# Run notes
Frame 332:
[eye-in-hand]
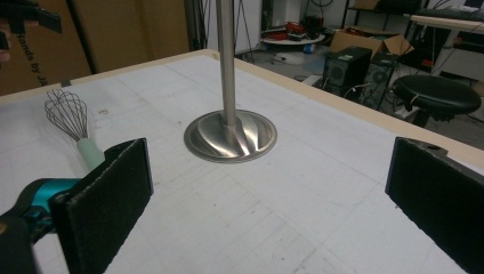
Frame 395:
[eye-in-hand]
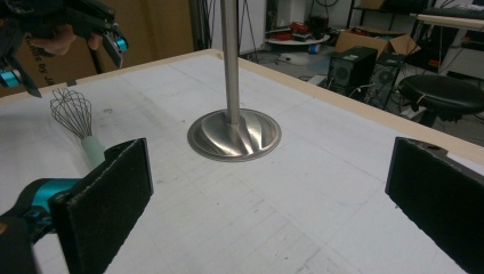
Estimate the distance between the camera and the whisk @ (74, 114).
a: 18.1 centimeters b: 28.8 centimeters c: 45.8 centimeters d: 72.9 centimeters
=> c: 45.8 centimeters
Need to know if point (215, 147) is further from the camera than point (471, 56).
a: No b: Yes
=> a: No
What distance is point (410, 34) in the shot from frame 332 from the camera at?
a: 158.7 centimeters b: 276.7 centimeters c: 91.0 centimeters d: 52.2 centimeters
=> b: 276.7 centimeters
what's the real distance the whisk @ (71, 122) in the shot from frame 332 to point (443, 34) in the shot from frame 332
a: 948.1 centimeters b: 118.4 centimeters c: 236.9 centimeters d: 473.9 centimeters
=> c: 236.9 centimeters
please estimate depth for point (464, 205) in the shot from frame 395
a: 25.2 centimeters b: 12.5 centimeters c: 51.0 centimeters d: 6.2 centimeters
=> d: 6.2 centimeters
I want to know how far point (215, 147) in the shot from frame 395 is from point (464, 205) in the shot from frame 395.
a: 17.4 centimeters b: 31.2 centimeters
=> b: 31.2 centimeters
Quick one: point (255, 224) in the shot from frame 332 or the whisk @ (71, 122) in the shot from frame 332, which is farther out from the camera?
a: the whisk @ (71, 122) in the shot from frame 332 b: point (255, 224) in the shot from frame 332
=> a: the whisk @ (71, 122) in the shot from frame 332
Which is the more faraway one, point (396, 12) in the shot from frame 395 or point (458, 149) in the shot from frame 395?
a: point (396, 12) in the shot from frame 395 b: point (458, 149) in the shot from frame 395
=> a: point (396, 12) in the shot from frame 395
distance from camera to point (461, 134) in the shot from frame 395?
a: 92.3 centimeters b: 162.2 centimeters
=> b: 162.2 centimeters
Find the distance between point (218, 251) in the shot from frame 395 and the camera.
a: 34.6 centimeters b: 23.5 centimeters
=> b: 23.5 centimeters
